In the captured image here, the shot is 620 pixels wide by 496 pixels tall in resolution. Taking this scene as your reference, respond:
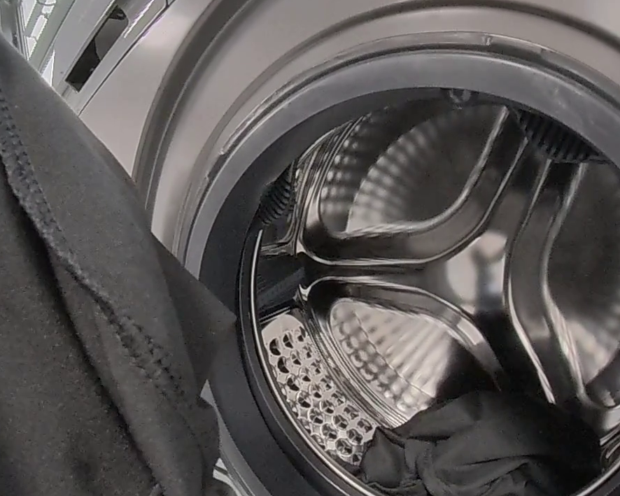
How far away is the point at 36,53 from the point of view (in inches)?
69.28

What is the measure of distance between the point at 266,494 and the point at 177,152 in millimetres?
269

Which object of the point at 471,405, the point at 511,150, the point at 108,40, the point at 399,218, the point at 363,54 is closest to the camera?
the point at 363,54

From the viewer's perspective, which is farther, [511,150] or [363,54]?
[511,150]

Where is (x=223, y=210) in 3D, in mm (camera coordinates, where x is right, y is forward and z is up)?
(-53, 225, 24)

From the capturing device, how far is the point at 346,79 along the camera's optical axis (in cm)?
16.1

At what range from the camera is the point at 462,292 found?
0.427m

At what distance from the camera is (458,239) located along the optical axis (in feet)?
1.372

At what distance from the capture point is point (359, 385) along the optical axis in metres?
0.526

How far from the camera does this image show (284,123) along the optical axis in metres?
0.184

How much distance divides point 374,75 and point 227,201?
111mm

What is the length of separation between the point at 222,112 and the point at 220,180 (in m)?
0.042

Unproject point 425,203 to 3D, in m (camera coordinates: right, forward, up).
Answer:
(0.137, 0.448, 0.052)

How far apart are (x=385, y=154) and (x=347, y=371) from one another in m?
0.305

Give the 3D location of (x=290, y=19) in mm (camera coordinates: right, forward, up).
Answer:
(-4, 177, 117)

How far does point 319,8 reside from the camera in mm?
167

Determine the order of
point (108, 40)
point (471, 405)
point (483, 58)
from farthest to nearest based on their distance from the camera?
point (471, 405) > point (108, 40) > point (483, 58)

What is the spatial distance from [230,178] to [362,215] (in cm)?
31.9

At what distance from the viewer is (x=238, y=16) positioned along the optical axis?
7.48 inches

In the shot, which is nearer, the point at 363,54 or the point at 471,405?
the point at 363,54

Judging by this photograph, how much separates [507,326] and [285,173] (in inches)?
12.03

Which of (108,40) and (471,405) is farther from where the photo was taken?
(471,405)

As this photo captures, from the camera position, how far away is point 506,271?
389mm
